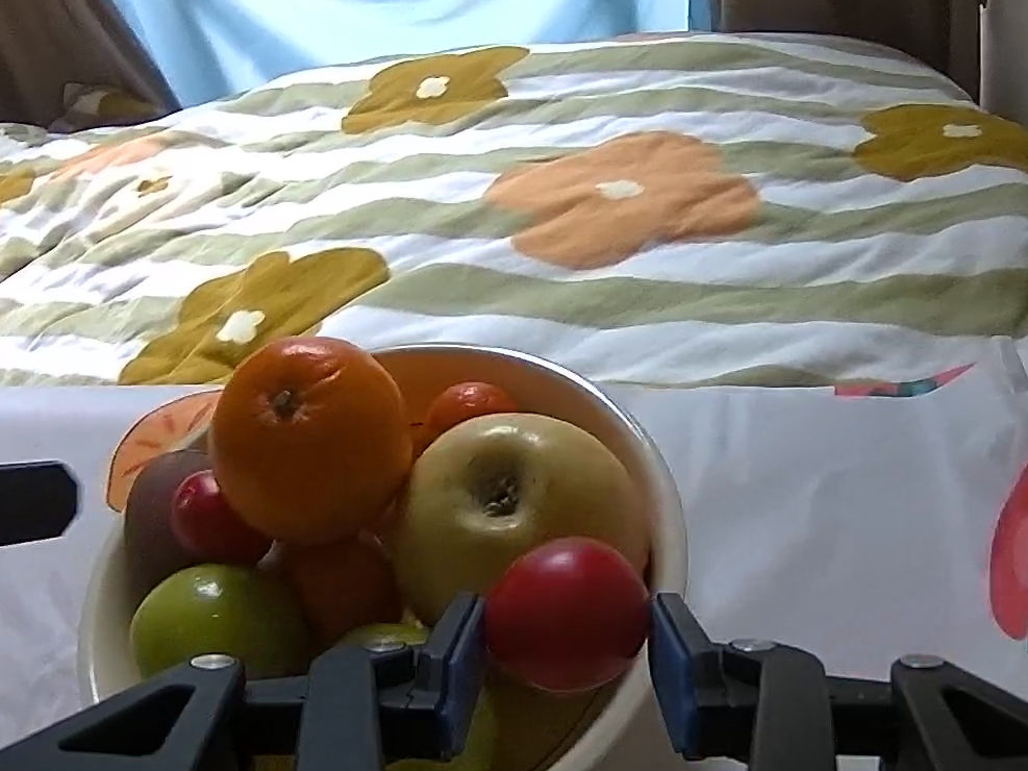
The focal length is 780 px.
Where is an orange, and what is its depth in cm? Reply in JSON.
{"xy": [309, 438], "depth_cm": 19.5}
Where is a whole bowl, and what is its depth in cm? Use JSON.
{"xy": [552, 743], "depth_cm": 18.9}
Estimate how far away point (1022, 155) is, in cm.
74.2
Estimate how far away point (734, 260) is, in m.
0.689
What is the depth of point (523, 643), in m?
0.133
